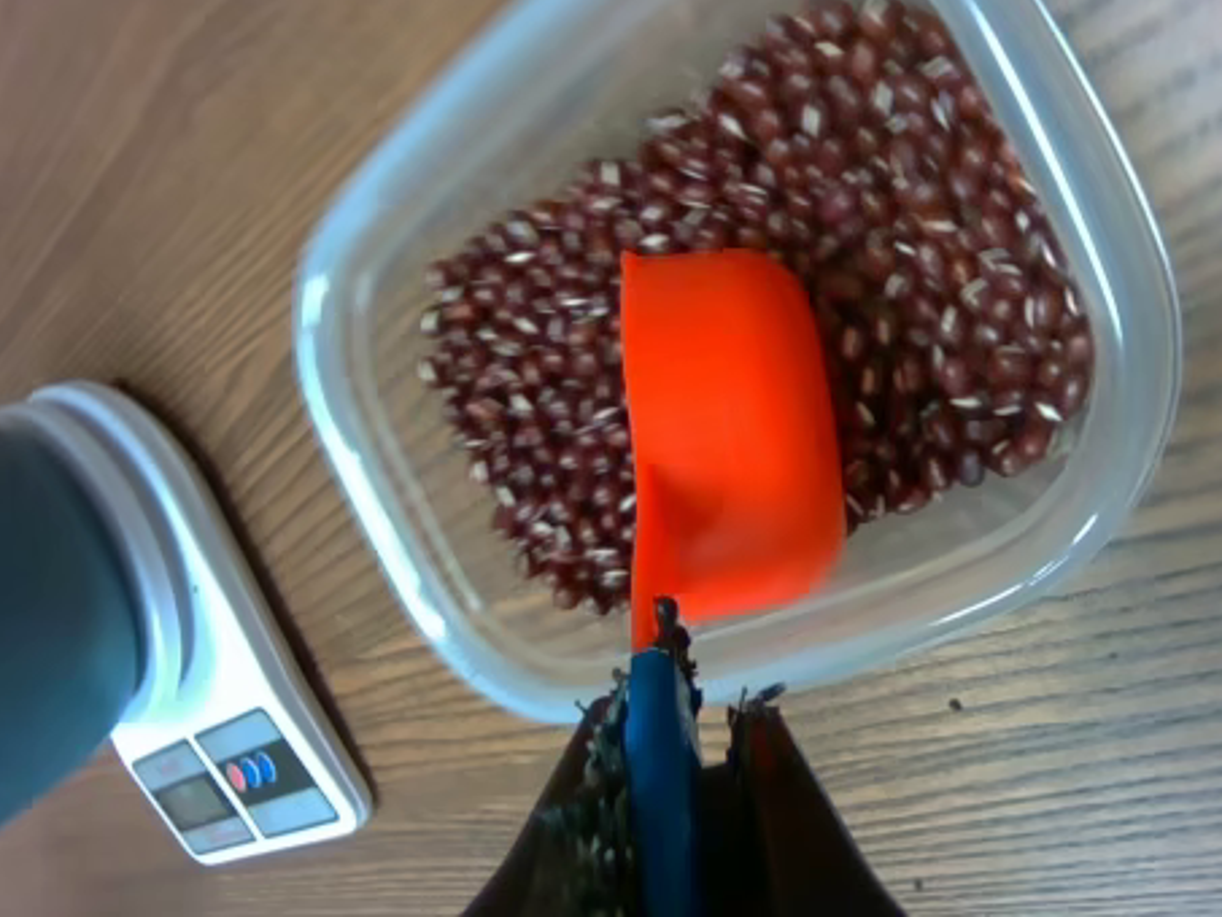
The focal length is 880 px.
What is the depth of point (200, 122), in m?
0.304
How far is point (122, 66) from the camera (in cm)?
31.9
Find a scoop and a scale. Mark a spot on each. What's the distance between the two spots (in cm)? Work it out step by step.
Scoop: at (737, 476), depth ≈ 14.3 cm
Scale: at (241, 764), depth ≈ 36.4 cm
Difference in the image plane ≈ 24.2 cm
Depth difference = 36.4 − 14.3 = 22.1 cm
Straight-line distance = √(difference in the image plane² + depth difference²) = √(24.2² + 22.1²) = 32.8 cm
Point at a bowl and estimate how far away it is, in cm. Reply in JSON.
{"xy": [611, 39], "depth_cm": 14.1}
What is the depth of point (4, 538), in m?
0.289
